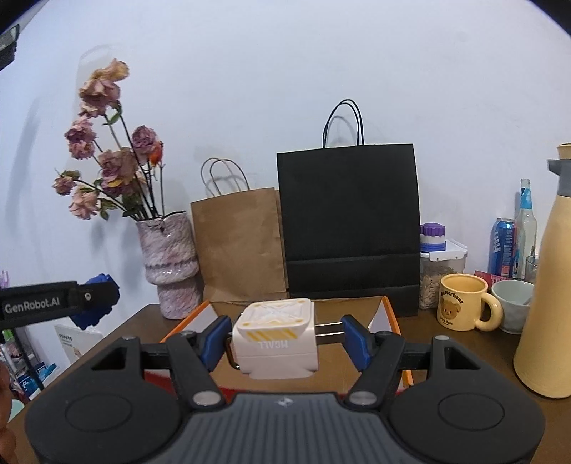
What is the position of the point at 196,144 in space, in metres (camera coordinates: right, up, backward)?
(-0.216, 0.273, -0.571)

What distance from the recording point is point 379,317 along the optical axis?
1.330ft

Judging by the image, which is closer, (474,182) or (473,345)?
(473,345)

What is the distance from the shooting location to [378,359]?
0.250 ft

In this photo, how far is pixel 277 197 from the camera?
54.4 centimetres

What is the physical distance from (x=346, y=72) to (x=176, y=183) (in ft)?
1.59

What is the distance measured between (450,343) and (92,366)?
12.0 cm

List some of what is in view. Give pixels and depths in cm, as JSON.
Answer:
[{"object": "yellow mug", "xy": [460, 303], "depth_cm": 37.5}, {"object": "can", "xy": [503, 246], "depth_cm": 46.7}, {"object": "brown paper bag", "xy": [239, 246], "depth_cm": 55.0}, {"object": "bowl", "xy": [511, 303], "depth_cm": 31.3}, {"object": "food jar", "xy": [438, 271], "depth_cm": 45.5}, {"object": "black paper bag", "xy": [349, 228], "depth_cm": 45.9}]

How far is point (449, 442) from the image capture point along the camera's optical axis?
35 millimetres

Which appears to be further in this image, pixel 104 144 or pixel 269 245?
pixel 104 144

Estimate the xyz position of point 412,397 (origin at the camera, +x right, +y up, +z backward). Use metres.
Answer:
(0.030, -0.034, -0.052)

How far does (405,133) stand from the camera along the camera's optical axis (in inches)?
19.36

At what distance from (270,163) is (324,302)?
32.2 cm

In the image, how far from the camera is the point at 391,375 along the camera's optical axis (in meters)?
0.07

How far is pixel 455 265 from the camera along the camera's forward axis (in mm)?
442

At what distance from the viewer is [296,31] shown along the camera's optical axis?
45.6 cm

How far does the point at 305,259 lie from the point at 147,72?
672 millimetres

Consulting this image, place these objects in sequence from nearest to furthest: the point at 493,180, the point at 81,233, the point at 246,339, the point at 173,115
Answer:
the point at 246,339 → the point at 493,180 → the point at 173,115 → the point at 81,233
